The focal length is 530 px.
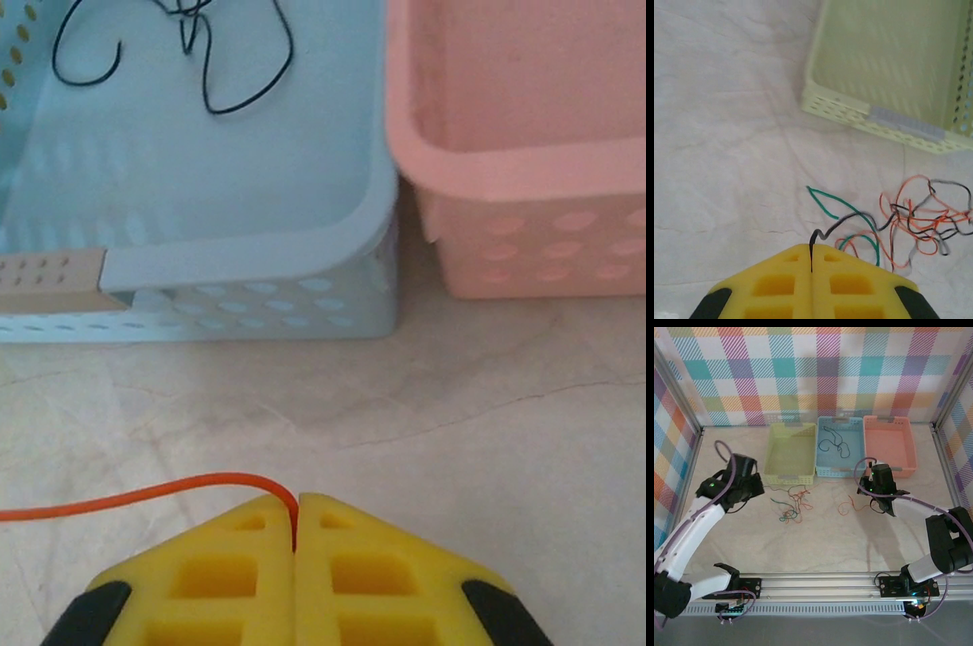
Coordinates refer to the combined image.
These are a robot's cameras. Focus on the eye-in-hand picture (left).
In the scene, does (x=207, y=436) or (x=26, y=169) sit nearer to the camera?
(x=207, y=436)

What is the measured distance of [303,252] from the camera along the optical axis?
10.4 cm

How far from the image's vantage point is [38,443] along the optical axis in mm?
202

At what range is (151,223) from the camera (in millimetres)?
223

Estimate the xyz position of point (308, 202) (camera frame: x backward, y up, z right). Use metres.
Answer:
(-0.207, 0.047, -0.006)

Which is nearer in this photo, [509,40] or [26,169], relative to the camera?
[509,40]

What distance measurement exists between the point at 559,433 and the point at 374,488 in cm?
5.6

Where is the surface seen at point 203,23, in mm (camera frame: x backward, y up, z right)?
(-259, 149, -59)

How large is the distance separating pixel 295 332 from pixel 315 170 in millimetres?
73

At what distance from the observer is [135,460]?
0.189 meters

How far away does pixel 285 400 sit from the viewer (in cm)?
18.3

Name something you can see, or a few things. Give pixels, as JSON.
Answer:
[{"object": "thin orange cable", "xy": [132, 496]}]

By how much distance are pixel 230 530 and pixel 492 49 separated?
205mm

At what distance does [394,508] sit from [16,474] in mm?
148

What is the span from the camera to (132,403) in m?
0.198

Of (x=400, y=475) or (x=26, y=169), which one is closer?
(x=400, y=475)

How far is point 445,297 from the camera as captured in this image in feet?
0.595

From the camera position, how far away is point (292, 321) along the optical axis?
0.543 ft
